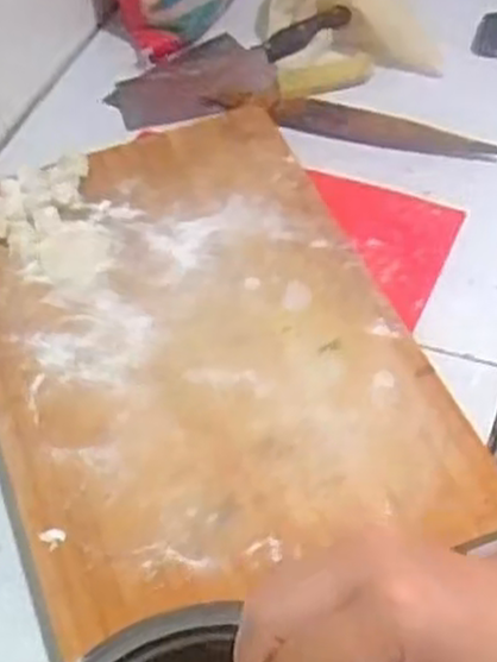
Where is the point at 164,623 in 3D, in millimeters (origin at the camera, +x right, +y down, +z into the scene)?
(-53, 182, 531)

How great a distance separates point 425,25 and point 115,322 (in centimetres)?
57.6

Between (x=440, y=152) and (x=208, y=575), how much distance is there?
1.917 feet

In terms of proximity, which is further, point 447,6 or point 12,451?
point 447,6

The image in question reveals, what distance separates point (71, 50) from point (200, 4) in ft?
0.56

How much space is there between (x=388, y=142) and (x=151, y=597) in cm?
62.0

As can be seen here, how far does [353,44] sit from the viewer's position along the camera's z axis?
115.2 centimetres

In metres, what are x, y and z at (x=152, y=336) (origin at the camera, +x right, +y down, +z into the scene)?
(-0.088, 0.008, 0.829)

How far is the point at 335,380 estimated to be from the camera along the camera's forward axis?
78.4cm

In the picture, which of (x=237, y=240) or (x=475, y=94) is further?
(x=475, y=94)

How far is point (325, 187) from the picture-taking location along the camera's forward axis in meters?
0.98

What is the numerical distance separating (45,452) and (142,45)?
0.64 meters

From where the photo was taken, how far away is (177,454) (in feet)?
2.42

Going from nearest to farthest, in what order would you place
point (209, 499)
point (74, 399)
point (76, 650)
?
point (76, 650) < point (209, 499) < point (74, 399)

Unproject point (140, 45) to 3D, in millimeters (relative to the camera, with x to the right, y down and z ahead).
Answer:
(-134, -346, 1188)

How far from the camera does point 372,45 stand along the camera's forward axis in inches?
45.09

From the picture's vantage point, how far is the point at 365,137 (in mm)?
1054

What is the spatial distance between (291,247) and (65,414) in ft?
0.93

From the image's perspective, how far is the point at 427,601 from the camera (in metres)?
0.28

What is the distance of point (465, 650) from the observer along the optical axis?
28.0 cm

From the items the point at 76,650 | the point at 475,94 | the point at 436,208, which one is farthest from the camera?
the point at 475,94

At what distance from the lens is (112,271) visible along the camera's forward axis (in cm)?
89.8

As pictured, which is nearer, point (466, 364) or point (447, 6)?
point (466, 364)
